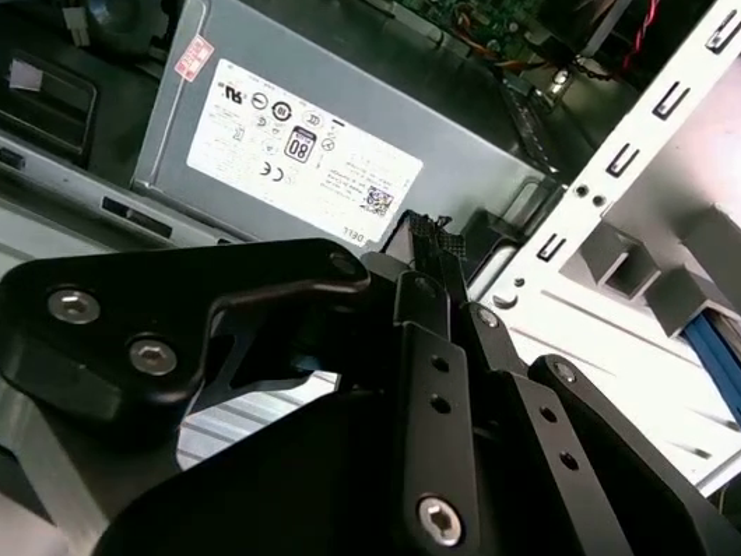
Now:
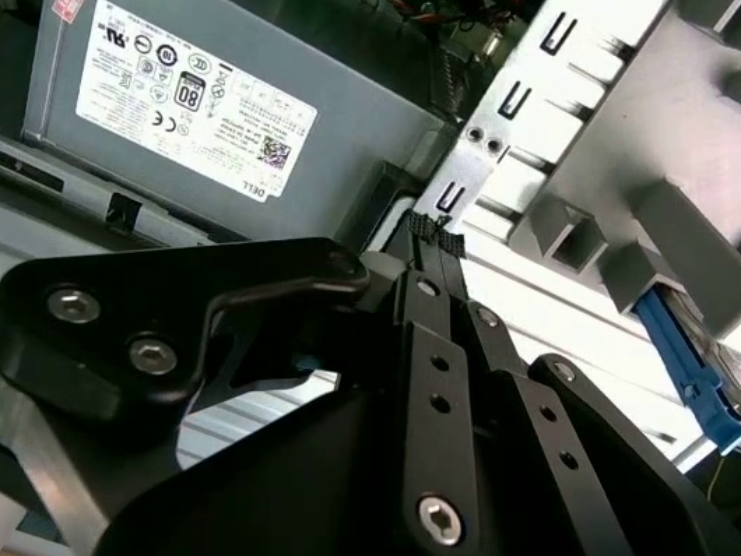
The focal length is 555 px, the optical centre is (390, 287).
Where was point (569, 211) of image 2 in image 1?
[620, 238]
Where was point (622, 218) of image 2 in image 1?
[671, 244]
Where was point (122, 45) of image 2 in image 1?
[239, 101]
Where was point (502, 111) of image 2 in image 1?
[610, 169]
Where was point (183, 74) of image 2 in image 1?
[296, 129]
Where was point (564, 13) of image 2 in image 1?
[677, 82]
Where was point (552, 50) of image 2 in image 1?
[663, 115]
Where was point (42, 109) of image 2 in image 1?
[154, 160]
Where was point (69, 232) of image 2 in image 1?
hidden
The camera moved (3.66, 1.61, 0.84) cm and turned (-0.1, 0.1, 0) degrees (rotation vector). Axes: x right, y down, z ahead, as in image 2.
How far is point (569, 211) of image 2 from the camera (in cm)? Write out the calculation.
In image 1: (620, 238)
Lens distortion: small
With the camera's turn undone = (620, 238) rotated by (0.1, -0.1, 0) degrees = (619, 237)
Parallax in x = 619 - 569 = 50 px
Pixels from centre = 619 - 390 = 229 px
Depth = (focal length × move right - pixels from centre × move ahead) / parallax = (555 × 3.66 - 229 × 0.84) / 50 = (2031.3 - 192.36) / 50 = 1838.94 / 50 = 36.8 cm
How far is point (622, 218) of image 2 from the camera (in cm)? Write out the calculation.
In image 1: (671, 244)
Lens distortion: small
With the camera's turn undone = (671, 244) rotated by (0.1, -0.1, 0) degrees = (670, 243)
Parallax in x = 670 - 622 = 48 px
Pixels from centre = 670 - 390 = 280 px
Depth = (focal length × move right - pixels from centre × move ahead) / parallax = (555 × 3.66 - 280 × 0.84) / 48 = (2031.3 - 235.2) / 48 = 1796.1 / 48 = 37.4 cm
